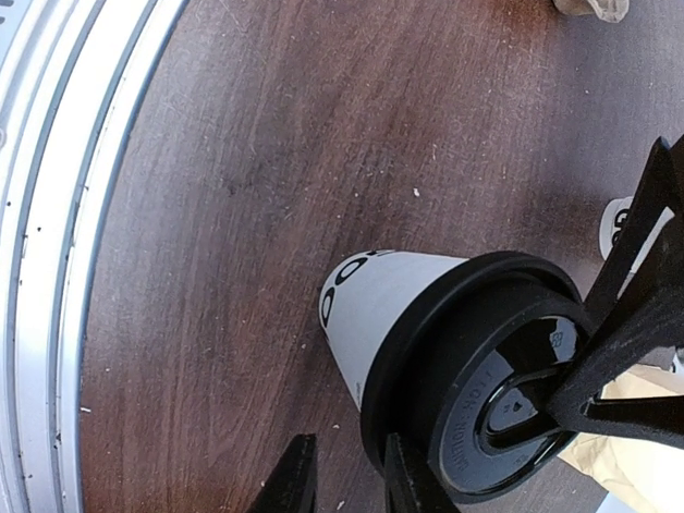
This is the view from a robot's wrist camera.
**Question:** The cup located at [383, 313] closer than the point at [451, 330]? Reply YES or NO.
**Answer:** NO

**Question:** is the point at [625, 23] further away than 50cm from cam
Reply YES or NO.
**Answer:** NO

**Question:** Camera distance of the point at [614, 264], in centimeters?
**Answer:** Roughly 11.6cm

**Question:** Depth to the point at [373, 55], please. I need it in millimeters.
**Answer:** Roughly 183mm

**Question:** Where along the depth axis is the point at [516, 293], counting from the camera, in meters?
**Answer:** Roughly 0.092m

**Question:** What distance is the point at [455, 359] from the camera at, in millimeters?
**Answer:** Roughly 85mm

